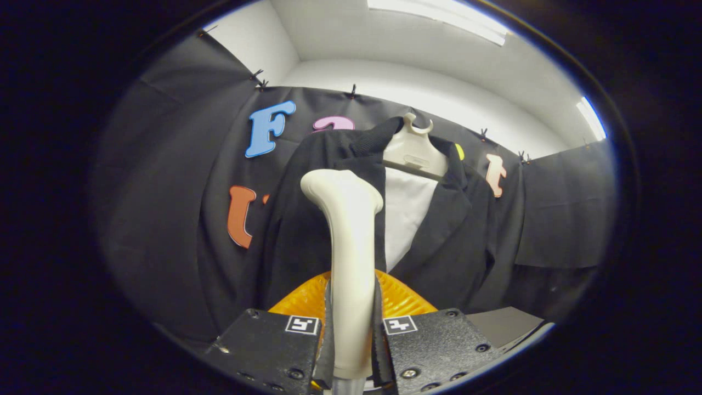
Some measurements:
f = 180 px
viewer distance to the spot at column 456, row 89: 857 millimeters
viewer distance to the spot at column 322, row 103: 774 millimeters
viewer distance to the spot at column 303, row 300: 86 millimeters
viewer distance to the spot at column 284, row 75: 864 millimeters
